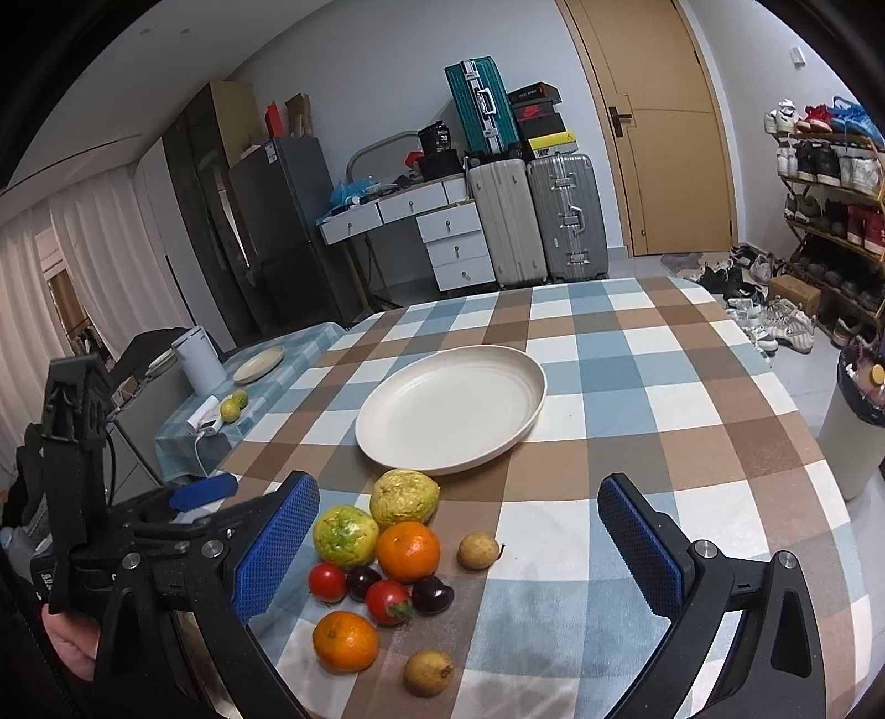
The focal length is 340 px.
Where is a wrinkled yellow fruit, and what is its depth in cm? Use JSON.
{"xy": [404, 495], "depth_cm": 22.6}
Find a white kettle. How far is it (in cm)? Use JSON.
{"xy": [194, 350], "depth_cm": 90.5}
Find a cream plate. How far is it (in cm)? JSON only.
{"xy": [265, 360], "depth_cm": 95.8}
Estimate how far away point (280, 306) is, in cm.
226.2
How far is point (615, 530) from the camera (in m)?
0.094
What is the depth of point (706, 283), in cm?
129.6
